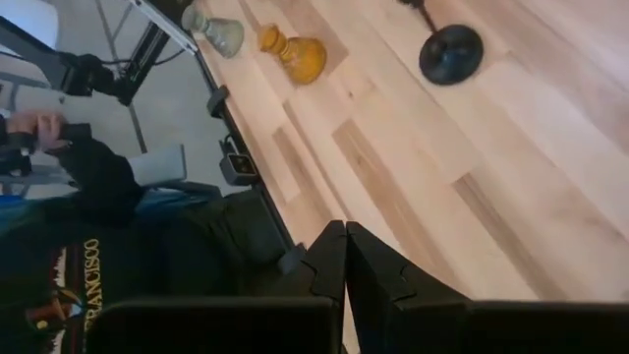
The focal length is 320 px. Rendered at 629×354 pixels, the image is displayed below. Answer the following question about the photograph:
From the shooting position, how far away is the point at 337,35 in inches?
17.85

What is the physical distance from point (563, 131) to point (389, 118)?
176mm

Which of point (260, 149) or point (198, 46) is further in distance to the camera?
point (198, 46)

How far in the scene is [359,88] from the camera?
427mm

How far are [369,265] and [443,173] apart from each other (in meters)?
0.314

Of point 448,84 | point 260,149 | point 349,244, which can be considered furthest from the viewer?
point 260,149

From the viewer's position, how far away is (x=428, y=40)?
0.365m

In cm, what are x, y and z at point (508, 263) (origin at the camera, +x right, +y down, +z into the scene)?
(19.1, 8.2, 31.5)

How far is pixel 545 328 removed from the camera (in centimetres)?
3.6

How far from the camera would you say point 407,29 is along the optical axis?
394mm

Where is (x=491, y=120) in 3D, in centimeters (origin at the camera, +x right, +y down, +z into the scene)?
(18.4, -6.2, 33.3)

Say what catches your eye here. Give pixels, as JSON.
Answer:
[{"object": "dark sleeve", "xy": [87, 167]}]

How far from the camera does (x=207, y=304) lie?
0.035m

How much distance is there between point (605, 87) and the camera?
0.924 ft

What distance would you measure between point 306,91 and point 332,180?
0.143 meters

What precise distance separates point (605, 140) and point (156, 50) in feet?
2.692

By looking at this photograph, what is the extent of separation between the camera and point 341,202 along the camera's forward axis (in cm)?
43.1

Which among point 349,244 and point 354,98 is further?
point 354,98
